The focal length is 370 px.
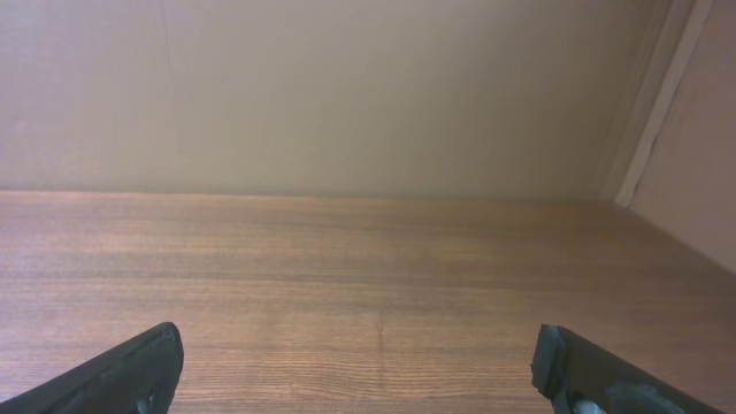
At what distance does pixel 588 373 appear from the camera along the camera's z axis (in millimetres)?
76

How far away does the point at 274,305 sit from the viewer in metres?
0.378

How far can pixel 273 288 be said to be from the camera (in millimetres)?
403

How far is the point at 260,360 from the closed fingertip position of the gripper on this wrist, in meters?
0.255

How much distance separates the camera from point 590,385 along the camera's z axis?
0.246 ft

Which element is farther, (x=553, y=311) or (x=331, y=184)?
(x=331, y=184)

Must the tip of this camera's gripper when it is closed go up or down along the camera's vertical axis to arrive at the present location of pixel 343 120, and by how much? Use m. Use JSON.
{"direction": "up", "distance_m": 0.171}

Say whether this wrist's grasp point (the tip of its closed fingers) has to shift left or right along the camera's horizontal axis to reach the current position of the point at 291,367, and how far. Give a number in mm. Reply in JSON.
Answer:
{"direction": "left", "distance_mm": 60}

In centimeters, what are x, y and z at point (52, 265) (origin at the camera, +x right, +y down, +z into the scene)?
(-35.3, 6.7, 41.8)

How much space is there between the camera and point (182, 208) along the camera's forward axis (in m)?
0.562

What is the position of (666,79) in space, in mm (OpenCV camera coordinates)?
(485, -203, 592)

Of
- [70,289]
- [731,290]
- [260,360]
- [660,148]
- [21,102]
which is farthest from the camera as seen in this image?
[660,148]

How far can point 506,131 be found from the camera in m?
0.619

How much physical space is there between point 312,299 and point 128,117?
0.424 meters

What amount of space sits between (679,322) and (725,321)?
0.053 metres

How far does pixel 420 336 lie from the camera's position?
1.149 ft

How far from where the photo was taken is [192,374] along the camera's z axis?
297 millimetres

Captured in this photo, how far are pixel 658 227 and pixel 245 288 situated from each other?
0.634m

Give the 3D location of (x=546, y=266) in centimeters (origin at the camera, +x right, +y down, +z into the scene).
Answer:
(23.1, 7.6, 47.0)

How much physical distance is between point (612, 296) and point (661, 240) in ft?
0.698

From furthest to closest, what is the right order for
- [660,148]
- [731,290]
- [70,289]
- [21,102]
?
[660,148] → [21,102] → [731,290] → [70,289]

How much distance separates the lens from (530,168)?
649 millimetres

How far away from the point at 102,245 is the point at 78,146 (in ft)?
0.726

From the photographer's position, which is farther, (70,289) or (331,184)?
(331,184)

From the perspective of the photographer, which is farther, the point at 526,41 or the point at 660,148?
the point at 660,148

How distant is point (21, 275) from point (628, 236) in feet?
2.581

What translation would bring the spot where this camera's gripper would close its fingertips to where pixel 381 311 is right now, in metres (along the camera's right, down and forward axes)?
(0.017, 0.072, 0.284)
